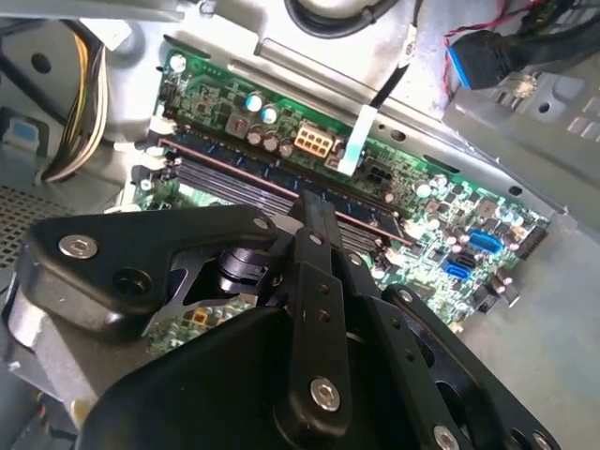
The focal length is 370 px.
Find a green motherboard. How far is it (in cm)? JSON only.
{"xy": [446, 236], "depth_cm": 23.1}
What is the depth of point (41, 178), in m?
0.203
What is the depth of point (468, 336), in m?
0.265
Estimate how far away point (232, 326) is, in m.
0.078
